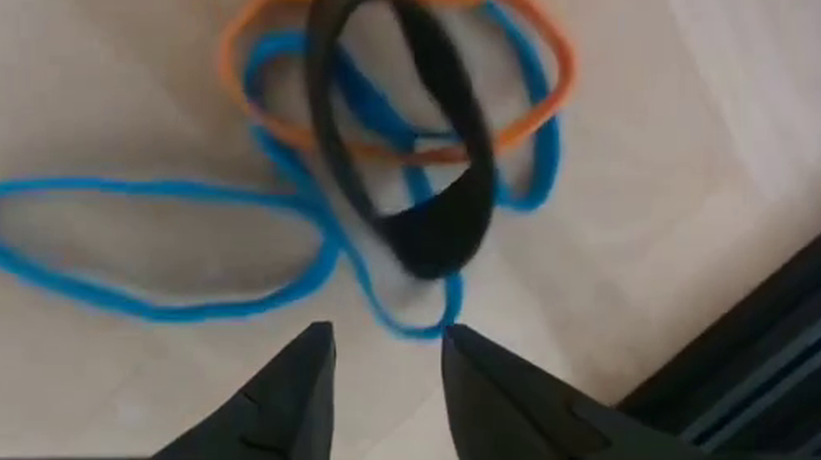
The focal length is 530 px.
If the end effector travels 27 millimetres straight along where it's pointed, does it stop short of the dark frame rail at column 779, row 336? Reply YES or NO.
YES
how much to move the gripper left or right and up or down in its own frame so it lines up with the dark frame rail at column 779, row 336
127 millimetres right and 25 millimetres down
